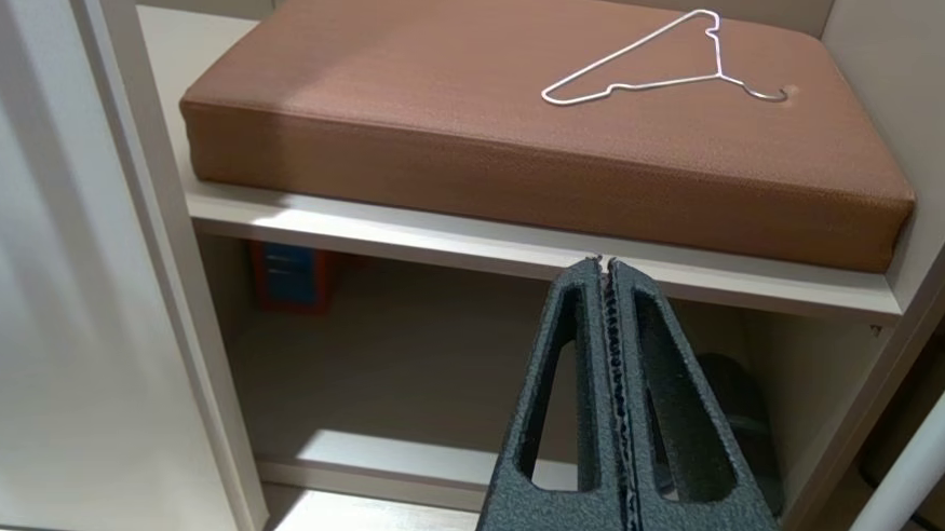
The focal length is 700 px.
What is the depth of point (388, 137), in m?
0.63
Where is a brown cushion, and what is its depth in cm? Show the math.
Position in the image: (447, 91)
Edges: (214, 64), (893, 158)
Size in pixels = √((893 - 214)² + (158 - 64)²) = 685 px
Physical size ≈ 66.1 cm
Depth = focal length · physical size / size in pixels = 700 · 66.1 / 685 = 67.5 cm
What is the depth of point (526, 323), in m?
1.08
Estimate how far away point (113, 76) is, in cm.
47.0
